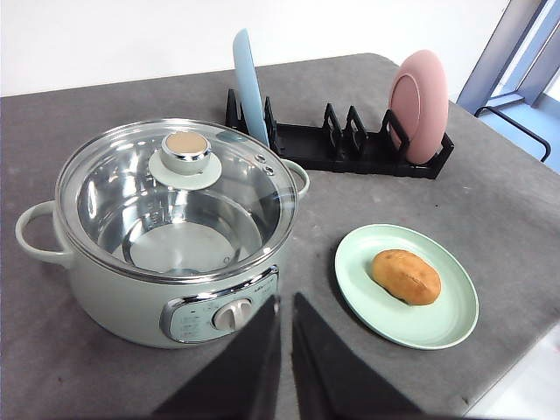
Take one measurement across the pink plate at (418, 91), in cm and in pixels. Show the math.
True size ~ 19.5 cm
Edges: (418, 51), (418, 164)
Size in pixels = 164 - 51 = 113 px
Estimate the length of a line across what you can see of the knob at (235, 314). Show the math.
True size ~ 3.7 cm
Edges: (214, 325), (250, 307)
Size in pixels = sqrt((250 - 214)**2 + (325 - 307)**2) = 40 px
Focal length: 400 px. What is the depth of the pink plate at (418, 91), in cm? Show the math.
Depth = focal length * true size / size in pixels = 400 * 19.5 / 113 = 69.0 cm
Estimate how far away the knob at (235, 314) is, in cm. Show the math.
Depth = focal length * true size / size in pixels = 400 * 3.7 / 40 = 37.0 cm
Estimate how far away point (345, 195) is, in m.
0.69
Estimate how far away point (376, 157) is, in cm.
77.4
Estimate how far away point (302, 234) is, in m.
0.61
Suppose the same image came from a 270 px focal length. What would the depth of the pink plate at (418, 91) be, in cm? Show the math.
Depth = focal length * true size / size in pixels = 270 * 19.5 / 113 = 46.6 cm
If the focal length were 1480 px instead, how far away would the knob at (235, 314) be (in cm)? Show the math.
Depth = focal length * true size / size in pixels = 1480 * 3.7 / 40 = 136.9 cm
